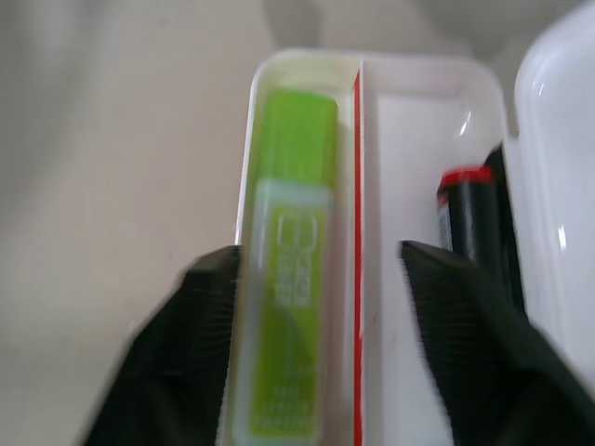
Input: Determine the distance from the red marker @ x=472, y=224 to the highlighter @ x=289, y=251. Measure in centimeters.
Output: 6.1 cm.
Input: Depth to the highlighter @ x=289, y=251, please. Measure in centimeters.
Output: 11.7 cm.
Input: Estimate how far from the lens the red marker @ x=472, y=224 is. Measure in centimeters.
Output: 12.0 cm.
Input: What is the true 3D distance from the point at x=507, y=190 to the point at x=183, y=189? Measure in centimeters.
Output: 11.9 cm.
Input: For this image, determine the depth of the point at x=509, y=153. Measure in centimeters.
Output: 13.2 cm.
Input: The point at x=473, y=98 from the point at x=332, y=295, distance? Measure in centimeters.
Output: 9.8 cm.
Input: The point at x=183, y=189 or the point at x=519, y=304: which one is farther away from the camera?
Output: The point at x=183, y=189.
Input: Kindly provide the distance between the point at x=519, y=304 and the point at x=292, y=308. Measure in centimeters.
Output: 7.5 cm.
